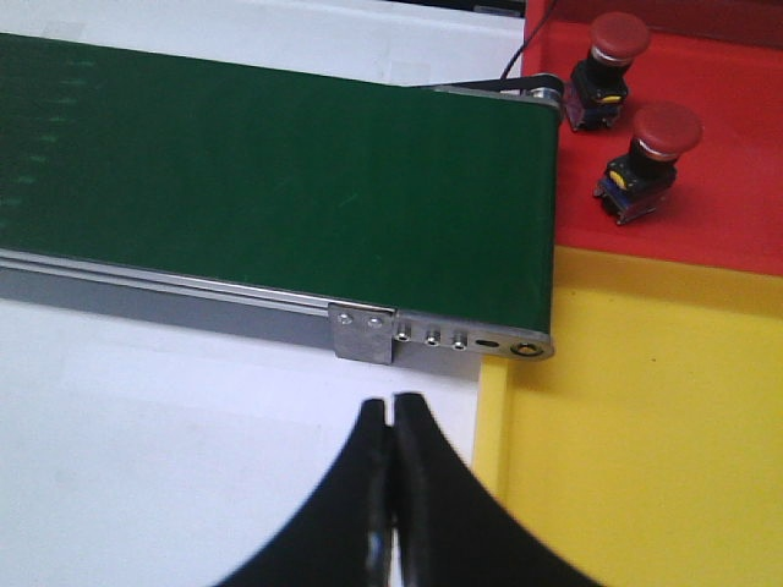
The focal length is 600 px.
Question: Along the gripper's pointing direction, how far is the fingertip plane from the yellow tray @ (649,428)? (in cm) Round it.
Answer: The yellow tray @ (649,428): 19 cm.

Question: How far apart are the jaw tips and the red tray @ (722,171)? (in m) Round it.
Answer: That's about 0.41 m.

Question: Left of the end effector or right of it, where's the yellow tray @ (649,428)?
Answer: Right, as far as I can tell.

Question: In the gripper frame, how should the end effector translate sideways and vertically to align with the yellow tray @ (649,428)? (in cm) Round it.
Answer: Go 14 cm right and 13 cm down.

